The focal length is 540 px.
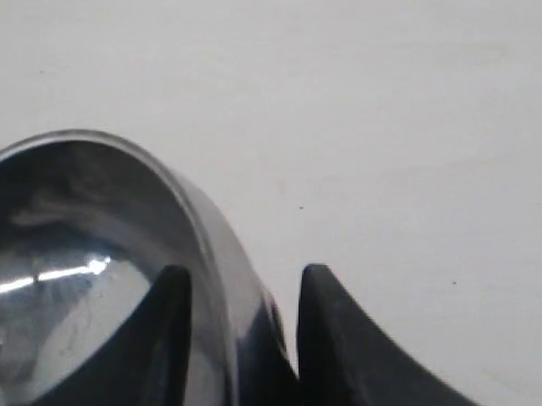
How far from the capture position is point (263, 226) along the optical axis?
20.7cm

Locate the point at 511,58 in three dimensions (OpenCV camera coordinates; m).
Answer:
(0.096, -0.058, 0.218)

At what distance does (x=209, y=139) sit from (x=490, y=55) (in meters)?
0.118

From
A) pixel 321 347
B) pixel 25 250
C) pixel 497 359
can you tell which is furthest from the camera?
pixel 497 359

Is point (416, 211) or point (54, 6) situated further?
point (54, 6)

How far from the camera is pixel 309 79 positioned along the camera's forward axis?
22.2 cm

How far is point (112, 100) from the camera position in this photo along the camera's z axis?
0.224 meters

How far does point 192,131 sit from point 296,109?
4.4cm

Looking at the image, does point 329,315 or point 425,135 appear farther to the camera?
point 425,135

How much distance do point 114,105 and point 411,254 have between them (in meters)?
0.133

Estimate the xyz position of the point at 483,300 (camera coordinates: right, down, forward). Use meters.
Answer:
(0.073, 0.033, 0.195)

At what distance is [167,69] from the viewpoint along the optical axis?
227 millimetres

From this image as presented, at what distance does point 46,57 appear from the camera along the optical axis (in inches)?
9.13

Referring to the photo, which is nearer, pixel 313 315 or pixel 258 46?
pixel 313 315

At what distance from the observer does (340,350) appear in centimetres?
8.6

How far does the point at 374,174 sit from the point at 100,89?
0.390ft

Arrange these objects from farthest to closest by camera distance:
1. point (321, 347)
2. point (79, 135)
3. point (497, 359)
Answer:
1. point (79, 135)
2. point (497, 359)
3. point (321, 347)

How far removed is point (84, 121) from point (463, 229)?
0.508 ft

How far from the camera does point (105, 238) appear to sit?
14.1 cm

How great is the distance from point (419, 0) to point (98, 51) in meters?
0.140

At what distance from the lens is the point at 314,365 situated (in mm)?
101

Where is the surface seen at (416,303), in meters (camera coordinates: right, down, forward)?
(0.051, 0.035, 0.196)

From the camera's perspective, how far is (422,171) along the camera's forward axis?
20.9 cm
